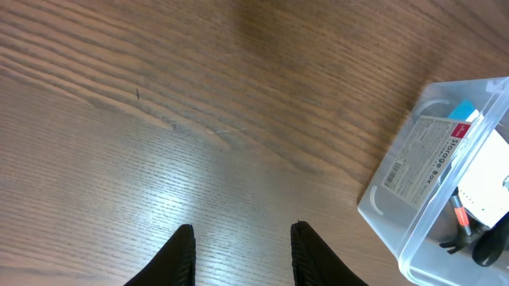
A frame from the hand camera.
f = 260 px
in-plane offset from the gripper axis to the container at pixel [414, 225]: 12.6 cm to the right and 7.5 cm down.
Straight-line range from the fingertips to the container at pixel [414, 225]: 16.9 cm.
